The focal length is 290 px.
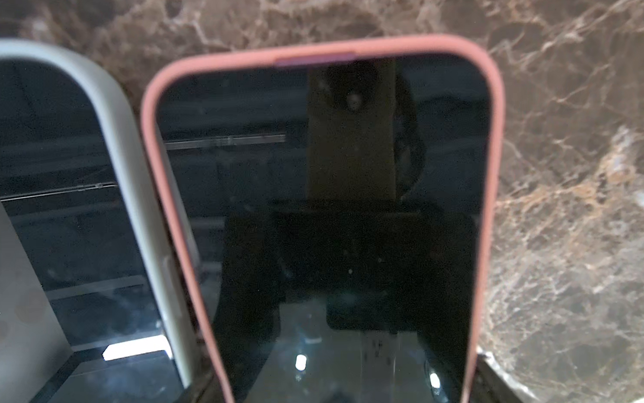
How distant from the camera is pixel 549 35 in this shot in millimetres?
81

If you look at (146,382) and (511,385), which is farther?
(511,385)

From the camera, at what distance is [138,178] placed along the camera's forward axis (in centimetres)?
7.0

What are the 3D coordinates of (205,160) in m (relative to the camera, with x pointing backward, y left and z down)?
(-0.078, 0.030, -0.010)

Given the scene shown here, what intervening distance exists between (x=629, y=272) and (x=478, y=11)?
12.0 centimetres

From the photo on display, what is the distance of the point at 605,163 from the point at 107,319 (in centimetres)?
16.2

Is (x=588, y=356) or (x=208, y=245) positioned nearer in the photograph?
(x=208, y=245)

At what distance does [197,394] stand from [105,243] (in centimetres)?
4.2

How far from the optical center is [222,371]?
0.089 metres

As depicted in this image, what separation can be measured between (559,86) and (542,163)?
2.3 centimetres

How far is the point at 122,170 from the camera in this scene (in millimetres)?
68

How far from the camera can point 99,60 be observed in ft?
0.239

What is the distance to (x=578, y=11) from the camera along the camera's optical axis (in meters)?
0.080

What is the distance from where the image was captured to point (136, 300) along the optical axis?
79 millimetres

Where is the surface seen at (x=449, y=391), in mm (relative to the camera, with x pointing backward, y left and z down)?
(-102, -47, 66)

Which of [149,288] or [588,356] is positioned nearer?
[149,288]

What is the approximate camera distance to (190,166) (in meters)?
0.078
